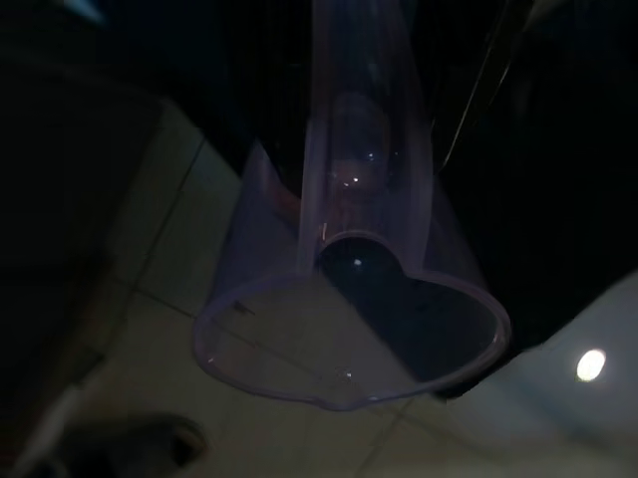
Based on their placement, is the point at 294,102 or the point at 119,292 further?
the point at 119,292

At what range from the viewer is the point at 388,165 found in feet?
0.253

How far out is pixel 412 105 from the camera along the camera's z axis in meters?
0.077

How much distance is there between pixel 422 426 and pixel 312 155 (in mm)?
938

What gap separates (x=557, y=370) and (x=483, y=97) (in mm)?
974

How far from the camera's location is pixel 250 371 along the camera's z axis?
0.129 meters

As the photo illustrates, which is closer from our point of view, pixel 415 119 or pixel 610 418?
pixel 415 119

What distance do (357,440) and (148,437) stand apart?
1.545ft

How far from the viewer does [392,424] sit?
880mm

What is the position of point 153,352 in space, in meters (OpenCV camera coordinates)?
(-0.369, 0.237, 0.864)

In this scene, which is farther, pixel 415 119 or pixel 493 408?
pixel 493 408

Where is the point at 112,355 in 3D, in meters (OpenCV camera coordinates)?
(-0.460, 0.245, 0.866)

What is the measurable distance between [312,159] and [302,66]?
0.017 metres

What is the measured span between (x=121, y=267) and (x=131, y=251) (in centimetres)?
4.0

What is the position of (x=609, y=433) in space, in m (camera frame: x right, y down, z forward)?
(0.644, 0.430, 0.895)

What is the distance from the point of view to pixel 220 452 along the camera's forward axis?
89.8 centimetres

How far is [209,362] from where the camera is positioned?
11.6 centimetres

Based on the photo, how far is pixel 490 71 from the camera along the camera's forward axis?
0.216ft

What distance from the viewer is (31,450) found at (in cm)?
79.4

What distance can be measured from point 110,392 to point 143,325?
6.85 inches

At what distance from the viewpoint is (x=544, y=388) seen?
0.867m
